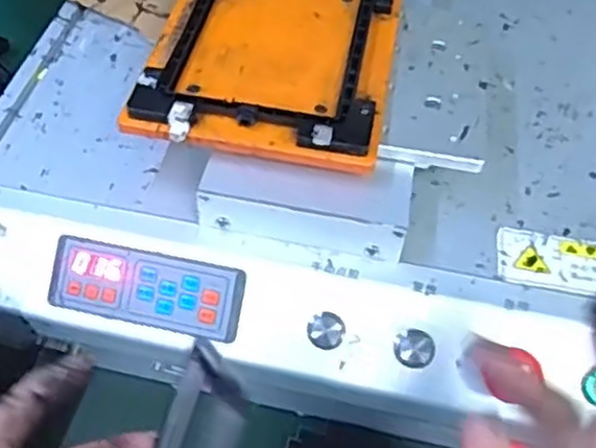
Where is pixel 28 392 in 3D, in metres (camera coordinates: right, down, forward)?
(-0.097, 0.060, 0.264)

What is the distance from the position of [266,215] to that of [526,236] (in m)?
0.156

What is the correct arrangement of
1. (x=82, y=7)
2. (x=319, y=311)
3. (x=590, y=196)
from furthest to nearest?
1. (x=82, y=7)
2. (x=590, y=196)
3. (x=319, y=311)

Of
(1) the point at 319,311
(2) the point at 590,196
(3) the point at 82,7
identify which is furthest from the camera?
(3) the point at 82,7

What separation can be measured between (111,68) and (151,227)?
156 millimetres

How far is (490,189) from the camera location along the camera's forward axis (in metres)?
0.483

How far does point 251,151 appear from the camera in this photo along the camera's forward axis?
428 millimetres

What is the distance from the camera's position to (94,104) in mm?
510

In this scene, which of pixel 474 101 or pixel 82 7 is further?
pixel 82 7

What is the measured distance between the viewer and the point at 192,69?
1.522ft

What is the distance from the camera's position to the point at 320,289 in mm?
435

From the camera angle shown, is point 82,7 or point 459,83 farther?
point 82,7

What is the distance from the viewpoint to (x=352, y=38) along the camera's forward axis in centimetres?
48.8

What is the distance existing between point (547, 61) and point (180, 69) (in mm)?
287

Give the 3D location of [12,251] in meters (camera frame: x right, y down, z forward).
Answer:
(-0.177, 0.017, 0.446)

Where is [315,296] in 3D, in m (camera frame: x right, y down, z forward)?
(0.009, 0.041, 0.435)

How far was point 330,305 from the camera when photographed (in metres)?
0.435

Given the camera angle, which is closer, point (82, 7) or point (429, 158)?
point (429, 158)

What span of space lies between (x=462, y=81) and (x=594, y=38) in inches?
6.87

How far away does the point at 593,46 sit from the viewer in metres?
0.588

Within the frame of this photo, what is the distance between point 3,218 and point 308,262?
0.625 feet

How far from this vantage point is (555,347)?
0.412m

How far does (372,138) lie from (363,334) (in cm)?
11.2
